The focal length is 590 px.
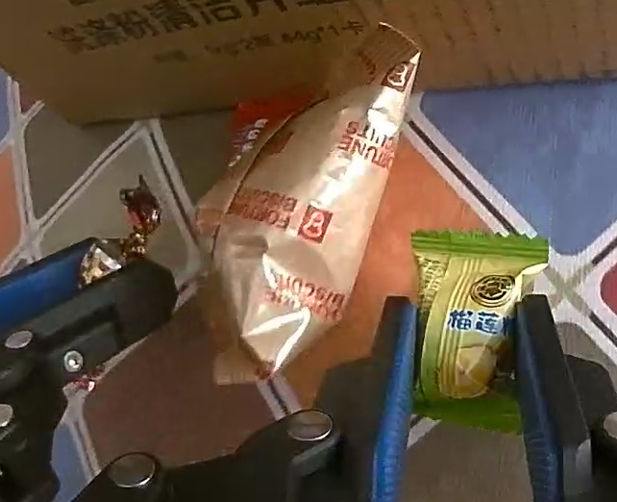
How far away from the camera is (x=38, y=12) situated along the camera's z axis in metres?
0.158

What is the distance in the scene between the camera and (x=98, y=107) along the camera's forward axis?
0.217m

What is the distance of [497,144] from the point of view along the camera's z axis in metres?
0.150

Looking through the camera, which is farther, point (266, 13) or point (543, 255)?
point (266, 13)

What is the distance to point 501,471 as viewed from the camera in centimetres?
12.4

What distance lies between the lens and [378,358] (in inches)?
3.89

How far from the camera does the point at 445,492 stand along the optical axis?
128mm

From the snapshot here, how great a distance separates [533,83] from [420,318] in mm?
77

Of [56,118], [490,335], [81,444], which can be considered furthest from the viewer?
[56,118]

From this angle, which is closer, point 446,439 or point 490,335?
point 490,335

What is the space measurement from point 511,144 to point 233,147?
0.085 meters

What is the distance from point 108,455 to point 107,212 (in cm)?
8.8

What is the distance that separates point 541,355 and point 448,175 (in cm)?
7.3

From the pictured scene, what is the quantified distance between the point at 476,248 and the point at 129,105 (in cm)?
14.7

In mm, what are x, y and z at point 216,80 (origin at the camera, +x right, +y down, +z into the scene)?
(-30, -52, 180)

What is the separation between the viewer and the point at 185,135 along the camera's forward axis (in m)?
0.209

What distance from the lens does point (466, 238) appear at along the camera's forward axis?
0.121m

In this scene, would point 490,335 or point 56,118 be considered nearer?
point 490,335

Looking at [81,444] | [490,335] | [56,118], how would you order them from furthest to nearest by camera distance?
[56,118] → [81,444] → [490,335]

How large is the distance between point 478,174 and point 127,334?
10.0 centimetres

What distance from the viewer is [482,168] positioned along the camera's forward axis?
15.0 cm

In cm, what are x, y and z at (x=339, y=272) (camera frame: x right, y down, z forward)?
(0.6, 0.4, 12.3)

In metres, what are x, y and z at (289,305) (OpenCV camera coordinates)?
(-0.004, 0.011, 0.119)
